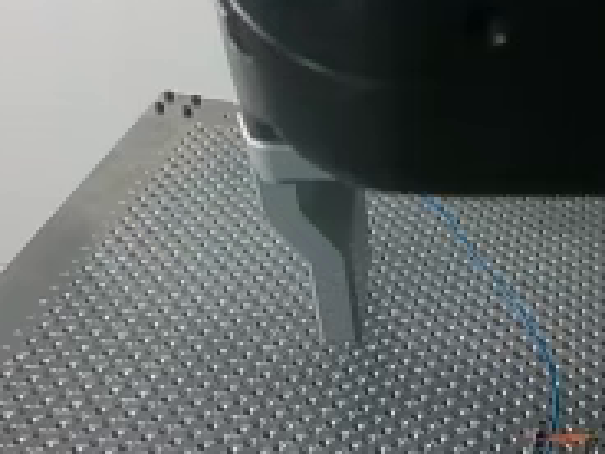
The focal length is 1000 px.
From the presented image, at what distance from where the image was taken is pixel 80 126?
1.812 m

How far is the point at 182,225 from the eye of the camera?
3.093ft

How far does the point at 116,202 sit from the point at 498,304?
372mm

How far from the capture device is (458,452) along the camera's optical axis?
693 millimetres

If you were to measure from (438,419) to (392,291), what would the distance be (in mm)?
162

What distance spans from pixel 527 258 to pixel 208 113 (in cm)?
41.5

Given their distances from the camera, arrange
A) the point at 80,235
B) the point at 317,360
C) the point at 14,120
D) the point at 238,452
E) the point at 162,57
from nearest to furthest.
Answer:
the point at 238,452 < the point at 317,360 < the point at 80,235 < the point at 162,57 < the point at 14,120

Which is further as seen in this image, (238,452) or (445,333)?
(445,333)

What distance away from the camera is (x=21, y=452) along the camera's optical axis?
2.303ft

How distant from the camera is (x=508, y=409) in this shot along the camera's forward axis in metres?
0.730

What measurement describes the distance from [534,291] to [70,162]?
1181 millimetres

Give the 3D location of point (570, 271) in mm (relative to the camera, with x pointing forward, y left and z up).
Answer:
(883, -242, -40)

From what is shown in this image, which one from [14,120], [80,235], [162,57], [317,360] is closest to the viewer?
[317,360]

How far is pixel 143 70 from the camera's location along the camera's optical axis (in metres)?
1.722

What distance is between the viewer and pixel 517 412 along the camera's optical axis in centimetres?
72.7

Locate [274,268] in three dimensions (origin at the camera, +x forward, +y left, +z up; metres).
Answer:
(0.886, 0.024, -0.036)

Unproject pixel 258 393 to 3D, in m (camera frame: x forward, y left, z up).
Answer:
(0.750, 0.033, -0.123)

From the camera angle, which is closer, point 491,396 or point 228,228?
point 491,396

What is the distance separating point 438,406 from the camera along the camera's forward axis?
0.733 metres

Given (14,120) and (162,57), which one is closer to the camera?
(162,57)

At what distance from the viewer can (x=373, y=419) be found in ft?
2.373

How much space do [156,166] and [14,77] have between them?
33.02 inches

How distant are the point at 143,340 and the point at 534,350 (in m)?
0.309
